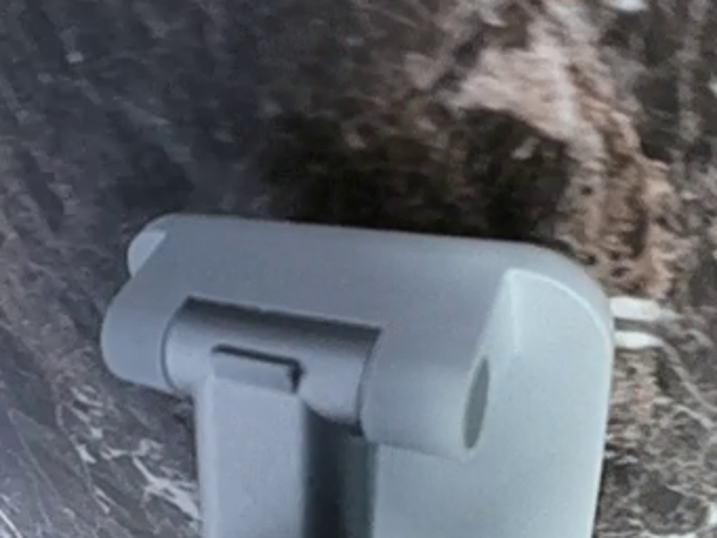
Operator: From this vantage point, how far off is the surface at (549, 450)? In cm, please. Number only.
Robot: 10.1
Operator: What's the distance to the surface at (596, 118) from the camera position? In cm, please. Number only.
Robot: 8.2
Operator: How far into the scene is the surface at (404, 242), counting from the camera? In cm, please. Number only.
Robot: 8.2
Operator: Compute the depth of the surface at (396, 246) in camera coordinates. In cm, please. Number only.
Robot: 8.1
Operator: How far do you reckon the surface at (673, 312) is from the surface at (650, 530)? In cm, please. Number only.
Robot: 5.2
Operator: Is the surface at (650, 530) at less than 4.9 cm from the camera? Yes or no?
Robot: no
